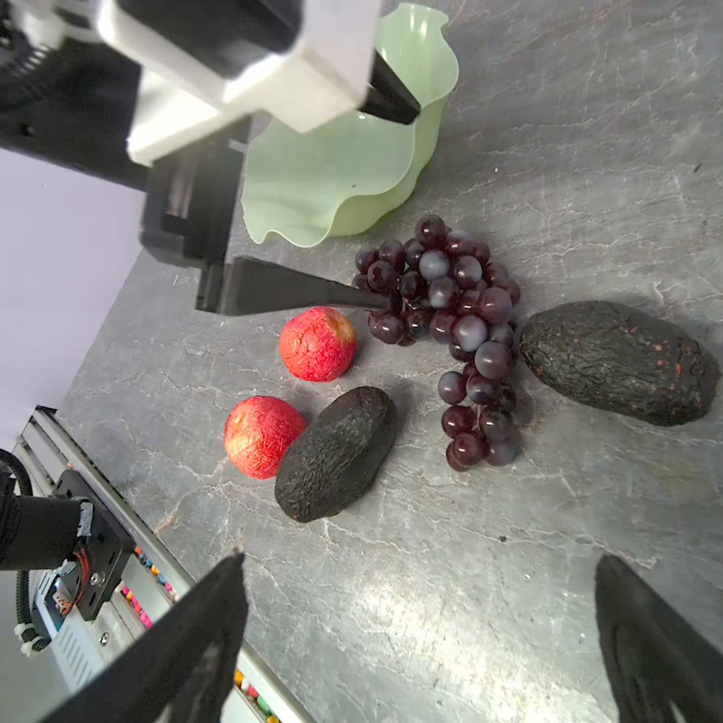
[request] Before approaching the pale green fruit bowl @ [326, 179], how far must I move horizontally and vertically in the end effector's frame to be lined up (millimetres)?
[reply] You'd move 90 millimetres to the left and 47 millimetres up.
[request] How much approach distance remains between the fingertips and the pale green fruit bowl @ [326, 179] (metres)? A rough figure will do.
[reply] Looks like 0.38 metres.
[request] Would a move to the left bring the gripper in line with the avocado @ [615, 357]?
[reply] No
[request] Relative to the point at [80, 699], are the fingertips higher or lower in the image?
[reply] In the image, the fingertips appear higher than the point at [80, 699].
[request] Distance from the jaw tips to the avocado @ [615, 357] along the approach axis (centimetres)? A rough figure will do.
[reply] Around 10 centimetres forward.
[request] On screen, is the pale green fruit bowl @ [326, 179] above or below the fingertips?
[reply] The pale green fruit bowl @ [326, 179] appears above the fingertips in the photo.
